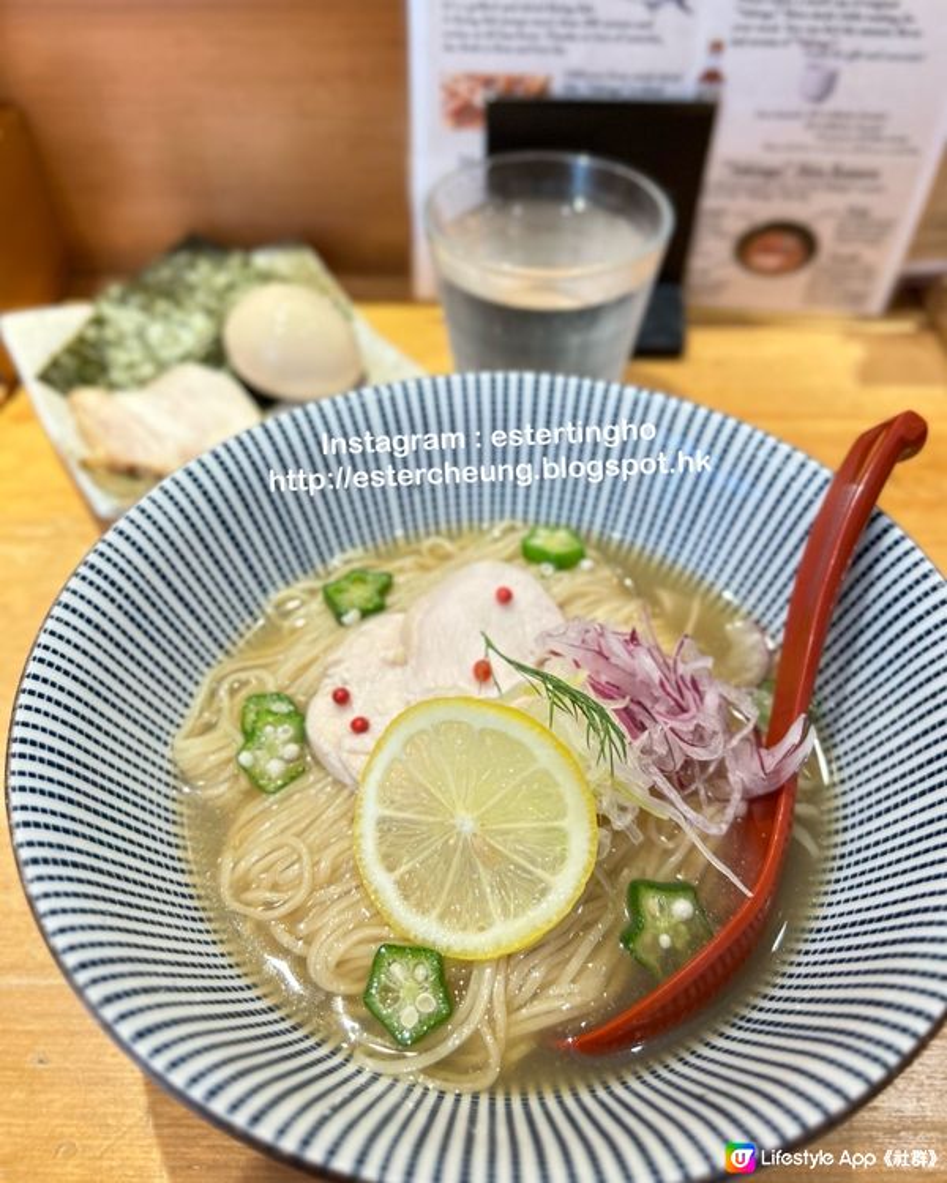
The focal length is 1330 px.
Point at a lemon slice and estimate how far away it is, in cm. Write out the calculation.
Pixel: (472, 827)
Edges: (441, 701), (501, 953)
Apparent size = sqrt((501 - 441)^2 + (953 - 701)^2) = 259 px
Real size: about 5.8 cm
Distance from the camera = focal length * real size / apparent size = 1330 * 5.8 / 259 = 29.8 cm
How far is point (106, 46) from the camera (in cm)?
44.7
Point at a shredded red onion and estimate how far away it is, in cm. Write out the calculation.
Pixel: (681, 718)
Edges: (567, 623), (772, 791)
Apparent size = sqrt((772 - 567)^2 + (791 - 623)^2) = 265 px
Real size: about 6.3 cm
Distance from the camera = focal length * real size / apparent size = 1330 * 6.3 / 265 = 31.6 cm
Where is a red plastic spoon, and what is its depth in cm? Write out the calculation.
Pixel: (788, 709)
Edges: (632, 1044), (906, 410)
Apparent size = sqrt((906 - 632)^2 + (1044 - 410)^2) = 691 px
Real size: about 16.9 cm
Distance from the camera = focal length * real size / apparent size = 1330 * 16.9 / 691 = 32.5 cm
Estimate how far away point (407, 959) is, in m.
0.300
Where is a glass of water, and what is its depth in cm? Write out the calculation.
Pixel: (545, 259)
Edges: (434, 265), (662, 253)
Apparent size = sqrt((662 - 434)^2 + (265 - 253)^2) = 228 px
Real size: about 7.5 cm
Distance from the camera = focal length * real size / apparent size = 1330 * 7.5 / 228 = 43.8 cm
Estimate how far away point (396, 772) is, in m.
0.304
